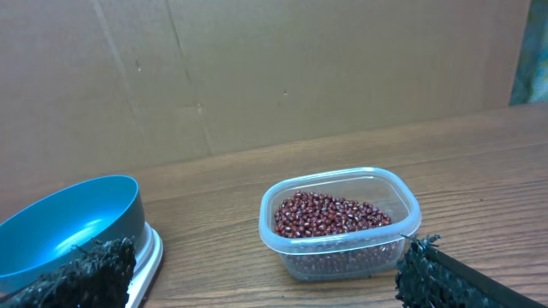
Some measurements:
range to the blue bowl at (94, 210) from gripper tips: 15.4 inches.
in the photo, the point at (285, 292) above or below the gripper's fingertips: Below.
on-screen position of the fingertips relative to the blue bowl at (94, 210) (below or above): Below.
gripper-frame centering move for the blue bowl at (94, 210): 10.0 inches to the left and 6.6 inches down.
